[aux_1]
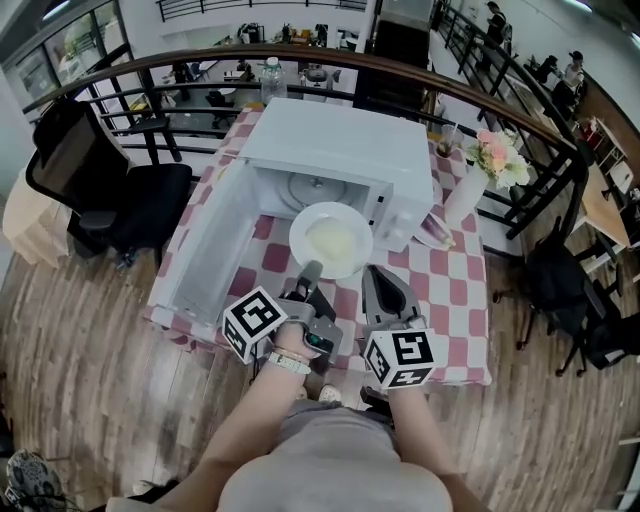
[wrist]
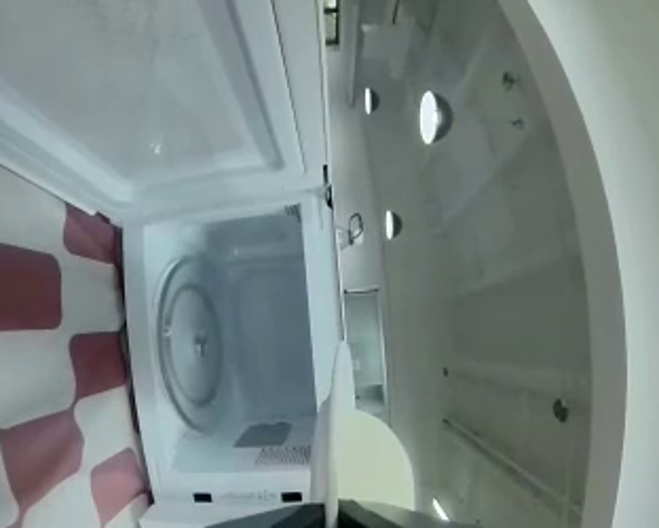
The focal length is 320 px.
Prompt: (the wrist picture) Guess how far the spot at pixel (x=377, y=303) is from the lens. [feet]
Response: Roughly 18.2 ft from the viewpoint.

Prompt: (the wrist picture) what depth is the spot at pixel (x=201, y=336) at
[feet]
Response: 1.4 ft or so.

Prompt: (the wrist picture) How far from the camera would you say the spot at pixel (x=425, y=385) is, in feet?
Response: Depth: 15.9 ft.

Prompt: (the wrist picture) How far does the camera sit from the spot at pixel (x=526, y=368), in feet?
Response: It's about 9.7 ft away.

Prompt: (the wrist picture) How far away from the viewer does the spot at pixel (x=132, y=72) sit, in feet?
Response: It's roughly 0.5 ft from the lens.

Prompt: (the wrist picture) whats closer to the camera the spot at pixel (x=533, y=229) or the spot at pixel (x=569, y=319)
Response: It looks like the spot at pixel (x=569, y=319) is nearer.

